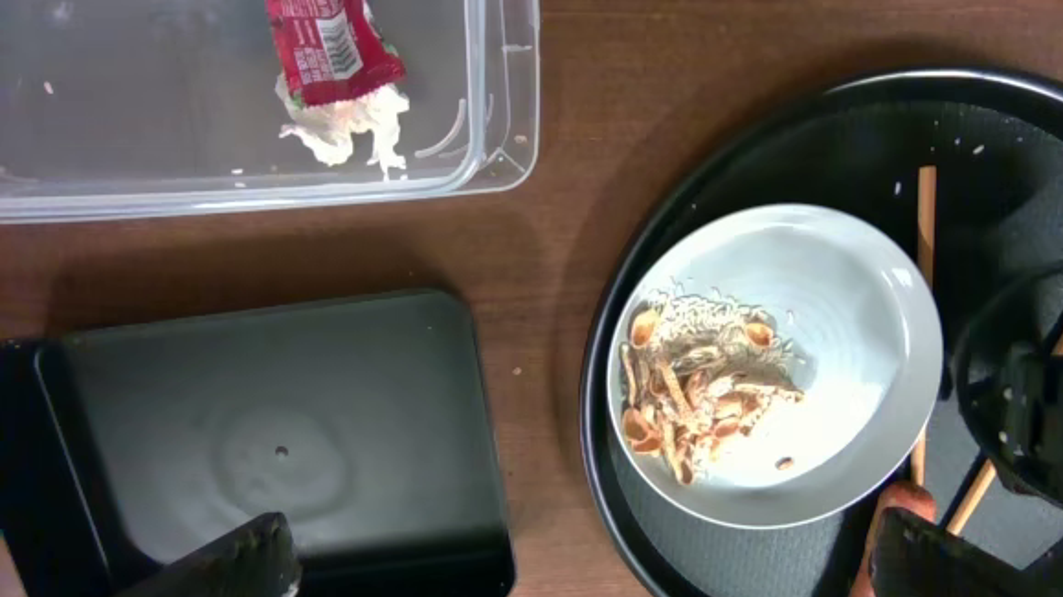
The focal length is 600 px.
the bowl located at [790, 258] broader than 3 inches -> yes
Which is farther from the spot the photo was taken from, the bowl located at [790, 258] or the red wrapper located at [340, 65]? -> the bowl
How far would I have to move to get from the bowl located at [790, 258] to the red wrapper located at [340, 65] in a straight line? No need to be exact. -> around 10 inches
